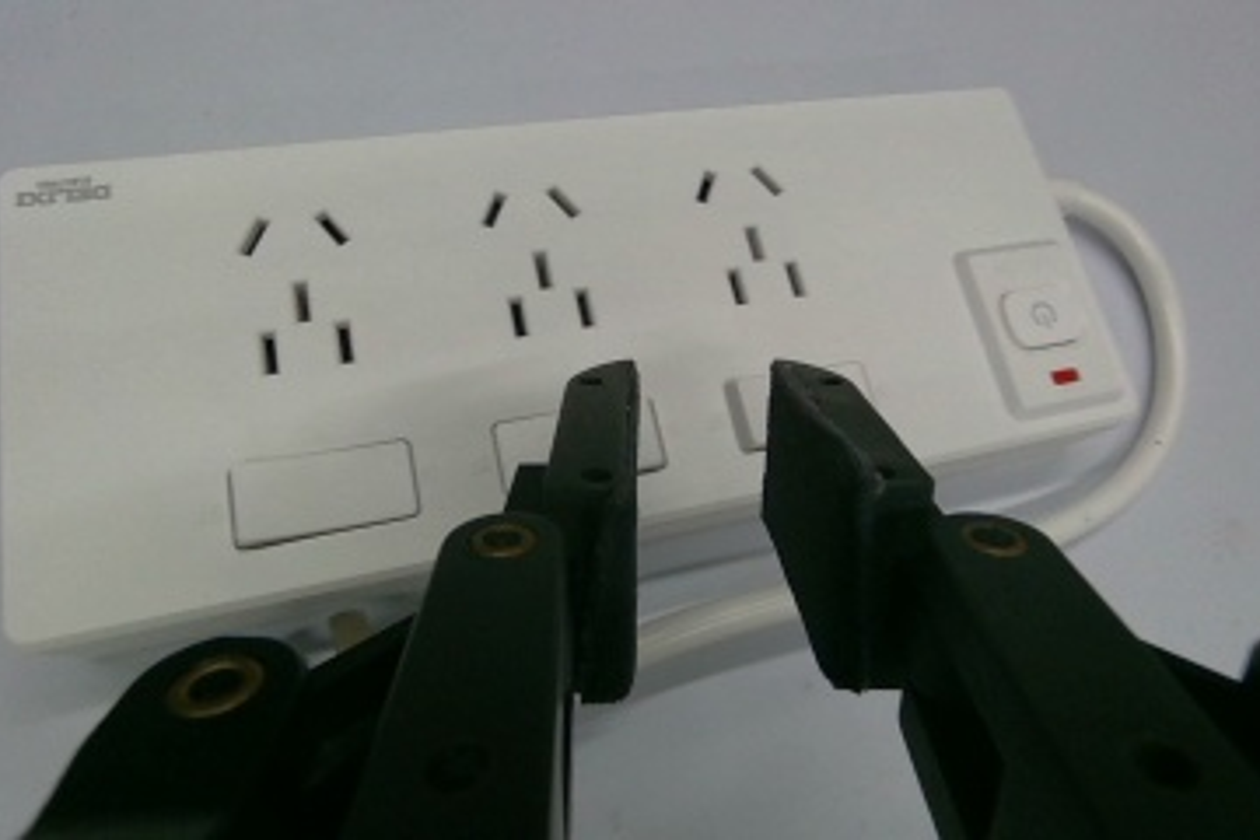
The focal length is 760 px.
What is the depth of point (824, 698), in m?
0.15
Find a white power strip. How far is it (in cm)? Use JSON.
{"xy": [309, 320], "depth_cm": 13.6}
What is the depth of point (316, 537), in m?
0.13
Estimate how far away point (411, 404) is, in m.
0.14
